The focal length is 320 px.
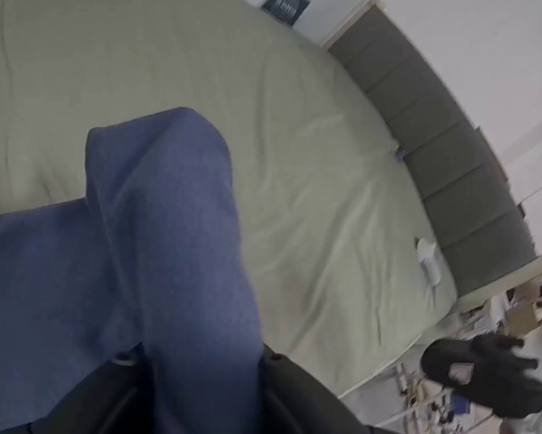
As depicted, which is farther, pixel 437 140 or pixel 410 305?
pixel 437 140

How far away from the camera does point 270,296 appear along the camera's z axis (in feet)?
1.30

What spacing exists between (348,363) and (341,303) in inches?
3.71

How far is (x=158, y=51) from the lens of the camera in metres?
0.46

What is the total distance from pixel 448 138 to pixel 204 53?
826 millimetres

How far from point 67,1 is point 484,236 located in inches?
45.82

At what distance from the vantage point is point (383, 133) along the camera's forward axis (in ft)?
3.45

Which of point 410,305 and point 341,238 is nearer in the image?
point 341,238

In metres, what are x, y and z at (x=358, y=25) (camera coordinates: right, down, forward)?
(0.405, -0.795, 1.198)

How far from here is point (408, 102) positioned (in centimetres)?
105.7

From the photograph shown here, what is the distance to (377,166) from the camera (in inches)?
34.89

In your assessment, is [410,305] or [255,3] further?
[255,3]

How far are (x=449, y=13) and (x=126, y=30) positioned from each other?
1621mm

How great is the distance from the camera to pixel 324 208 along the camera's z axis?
58.4 cm

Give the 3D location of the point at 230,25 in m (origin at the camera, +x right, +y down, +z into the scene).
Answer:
(-0.084, -0.482, 0.717)

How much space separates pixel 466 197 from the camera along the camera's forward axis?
916 millimetres

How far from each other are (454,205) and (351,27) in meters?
0.85

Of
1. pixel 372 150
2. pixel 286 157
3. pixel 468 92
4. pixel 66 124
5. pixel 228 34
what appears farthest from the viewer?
pixel 468 92

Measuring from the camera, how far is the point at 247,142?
507 mm

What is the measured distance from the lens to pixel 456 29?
4.497ft

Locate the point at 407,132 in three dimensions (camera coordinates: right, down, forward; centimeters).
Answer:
(48.6, -28.3, 105.6)

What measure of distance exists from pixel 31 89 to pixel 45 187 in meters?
0.13

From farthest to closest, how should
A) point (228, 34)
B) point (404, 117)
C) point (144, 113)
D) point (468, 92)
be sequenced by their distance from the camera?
point (468, 92) → point (404, 117) → point (228, 34) → point (144, 113)
